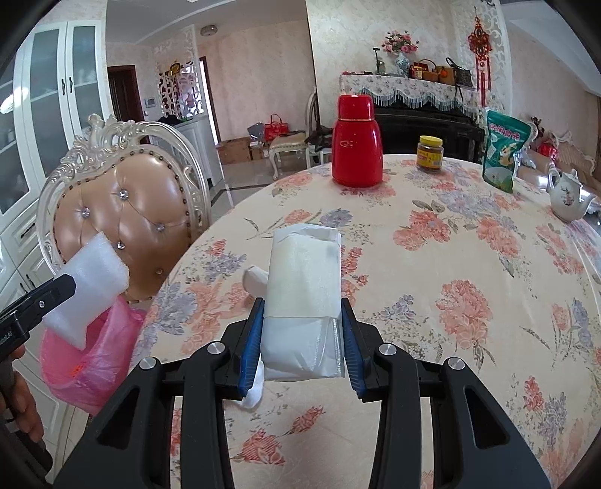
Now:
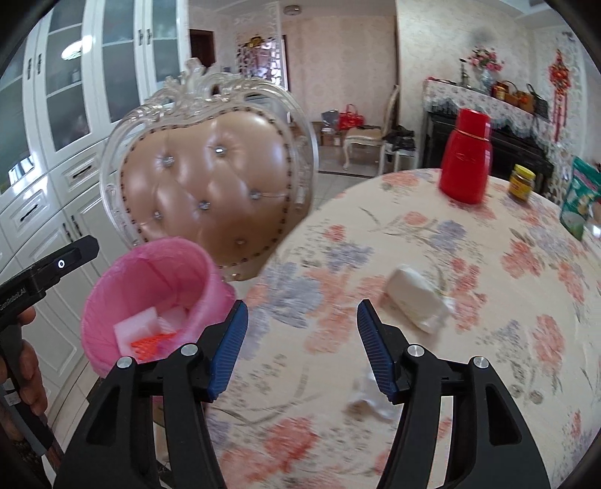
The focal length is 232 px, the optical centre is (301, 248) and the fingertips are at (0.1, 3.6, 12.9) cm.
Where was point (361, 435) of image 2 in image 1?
[226, 423]
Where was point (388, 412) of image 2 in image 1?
[242, 401]
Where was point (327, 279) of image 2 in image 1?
[203, 290]
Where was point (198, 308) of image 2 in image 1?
[104, 331]
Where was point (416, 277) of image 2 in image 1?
[258, 274]
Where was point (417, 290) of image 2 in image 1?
[258, 285]
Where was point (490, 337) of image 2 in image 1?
[371, 319]
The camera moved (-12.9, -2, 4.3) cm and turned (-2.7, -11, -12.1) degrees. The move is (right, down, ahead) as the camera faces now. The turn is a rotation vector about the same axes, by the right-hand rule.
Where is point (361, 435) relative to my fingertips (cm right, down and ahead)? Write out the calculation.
Match in image 1: (226, 423)
Lens distortion: too large to triangulate
Estimated depth: about 15.4 cm
Right of the camera: about 5.4 cm
Down from the camera: about 16.9 cm
Offset = (right, down, depth) - fingertips = (5.4, 16.9, 15.4) - (0.1, 3.6, 12.9) = (5.3, 13.3, 2.5) cm
Is that point where the fingertips would close? no
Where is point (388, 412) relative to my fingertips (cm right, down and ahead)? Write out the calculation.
Match in image 1: (242, 401)
Lens distortion: too large to triangulate
Estimated depth: about 16.0 cm
Right of the camera: about 7.8 cm
Down from the camera: about 14.7 cm
Offset = (right, down, depth) - fingertips = (7.8, 14.7, 16.0) - (0.1, 3.6, 12.9) = (7.7, 11.1, 3.1) cm
Is that point where the fingertips would close? no
